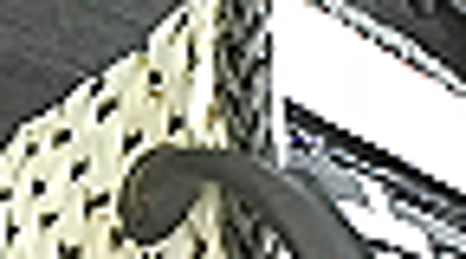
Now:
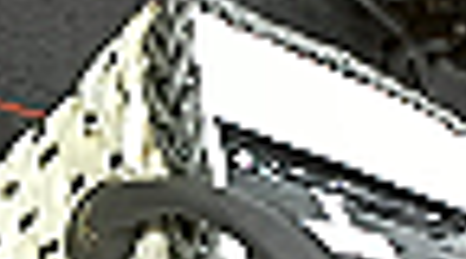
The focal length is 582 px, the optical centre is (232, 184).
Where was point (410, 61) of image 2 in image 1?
out of view
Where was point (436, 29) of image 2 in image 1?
out of view
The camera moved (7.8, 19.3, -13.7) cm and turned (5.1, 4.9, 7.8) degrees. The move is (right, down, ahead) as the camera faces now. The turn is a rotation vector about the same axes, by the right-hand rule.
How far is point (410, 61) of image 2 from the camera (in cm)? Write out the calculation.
Same point in image 1: out of view, so can't triangulate
Estimated depth ≈ 159.3 cm
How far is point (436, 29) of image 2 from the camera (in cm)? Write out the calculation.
Same point in image 1: out of view, so can't triangulate
Estimated depth ≈ 155.6 cm
